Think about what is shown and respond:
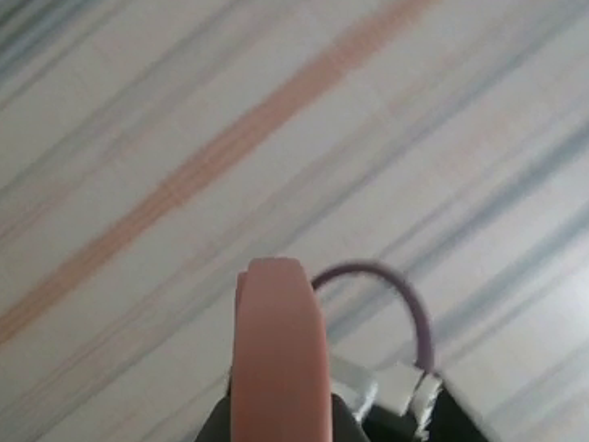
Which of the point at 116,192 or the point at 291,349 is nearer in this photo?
the point at 291,349

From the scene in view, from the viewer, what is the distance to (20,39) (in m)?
0.665

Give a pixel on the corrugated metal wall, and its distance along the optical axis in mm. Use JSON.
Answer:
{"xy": [241, 65], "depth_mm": 673}

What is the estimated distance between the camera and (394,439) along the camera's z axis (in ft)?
0.631

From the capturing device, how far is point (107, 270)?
0.688 meters

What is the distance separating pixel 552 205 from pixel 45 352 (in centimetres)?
57.6

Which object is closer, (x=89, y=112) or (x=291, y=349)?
(x=291, y=349)

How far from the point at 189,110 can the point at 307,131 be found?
0.130 meters

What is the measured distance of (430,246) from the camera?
2.241 ft

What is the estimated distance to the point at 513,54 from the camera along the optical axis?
670 mm

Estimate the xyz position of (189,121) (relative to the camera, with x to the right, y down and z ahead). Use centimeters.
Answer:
(-11.4, -10.8, 67.7)

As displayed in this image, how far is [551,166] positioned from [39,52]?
1.858 feet

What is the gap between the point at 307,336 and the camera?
0.081 meters

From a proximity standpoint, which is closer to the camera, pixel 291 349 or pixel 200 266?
pixel 291 349

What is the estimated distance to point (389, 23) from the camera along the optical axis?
2.196 feet

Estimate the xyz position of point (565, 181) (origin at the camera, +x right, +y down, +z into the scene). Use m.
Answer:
(0.288, -0.042, 0.677)

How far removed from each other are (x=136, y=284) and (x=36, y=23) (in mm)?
304

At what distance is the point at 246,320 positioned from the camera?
84 mm
